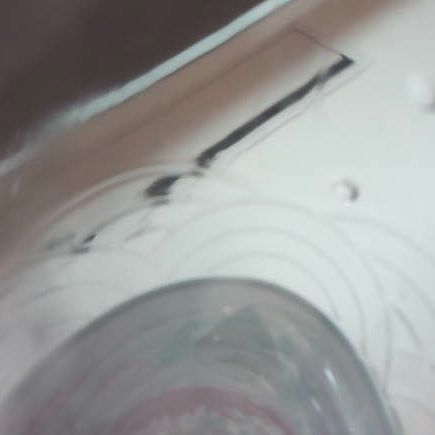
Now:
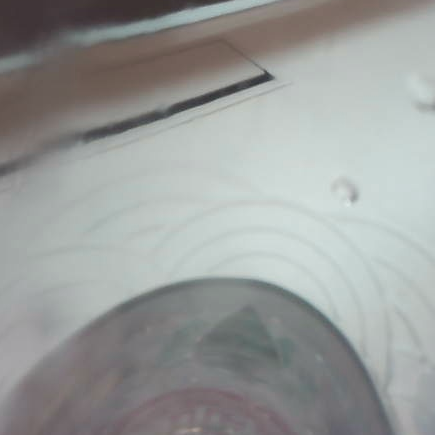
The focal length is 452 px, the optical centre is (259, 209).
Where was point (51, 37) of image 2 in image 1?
[131, 76]
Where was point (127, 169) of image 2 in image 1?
[209, 202]
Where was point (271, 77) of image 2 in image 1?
[350, 61]
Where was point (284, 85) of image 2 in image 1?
[362, 69]
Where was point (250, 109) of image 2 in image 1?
[328, 107]
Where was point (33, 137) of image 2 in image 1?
[127, 183]
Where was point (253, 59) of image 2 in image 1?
[328, 44]
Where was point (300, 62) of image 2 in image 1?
[383, 33]
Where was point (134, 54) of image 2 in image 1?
[209, 71]
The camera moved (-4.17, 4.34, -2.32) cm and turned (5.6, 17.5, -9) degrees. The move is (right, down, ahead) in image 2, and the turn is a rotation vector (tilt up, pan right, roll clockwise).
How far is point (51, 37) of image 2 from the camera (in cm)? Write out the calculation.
Same point in image 1: (131, 76)
Lens distortion: small
Without the rotation = (131, 76) rotated by (-5.6, -17.5, 9) degrees = (-8, 76)
Parallax in x = -8 - 51 = -59 px
Pixels from centre = -8 - 259 = -267 px
Depth = (focal length * move right - pixels from centre * move ahead) / parallax = (452 * (-4.17) - (-267) * (-2.32)) / (-59) = (-1884.84 - 619.44) / (-59) = -2504.28 / (-59) = 42.4 cm
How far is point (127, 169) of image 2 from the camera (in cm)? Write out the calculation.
Same point in image 1: (209, 202)
Lens distortion: small
Without the rotation = (209, 202) rotated by (-5.6, -17.5, 9) degrees = (58, 228)
Parallax in x = 58 - 127 = -69 px
Pixels from centre = 58 - 259 = -201 px
Depth = (focal length * move right - pixels from centre * move ahead) / parallax = (452 * (-4.17) - (-201) * (-2.32)) / (-69) = (-1884.84 - 466.32) / (-69) = -2351.16 / (-69) = 34.1 cm
